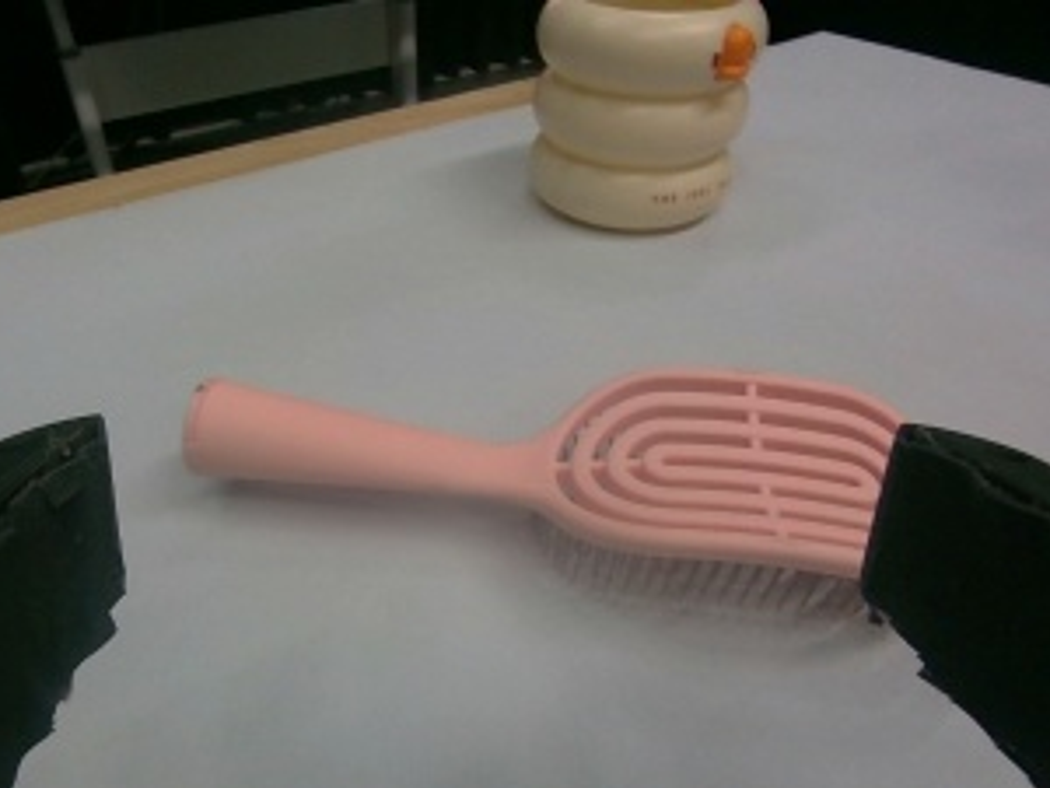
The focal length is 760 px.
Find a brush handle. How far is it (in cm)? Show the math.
Pixel: (264, 436)
Endpoints: (185, 422), (525, 490)
Span in pixels = √((525 - 185)² + (490 - 422)²) = 347 px
True span ≈ 10.1 cm
Depth = focal length · true span / span in pixels = 760 · 10.1 / 347 = 22.1 cm
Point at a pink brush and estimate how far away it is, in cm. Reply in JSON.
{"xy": [715, 464], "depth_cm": 21.0}
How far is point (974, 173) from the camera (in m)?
0.42
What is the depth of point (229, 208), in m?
0.41
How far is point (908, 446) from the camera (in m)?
0.09
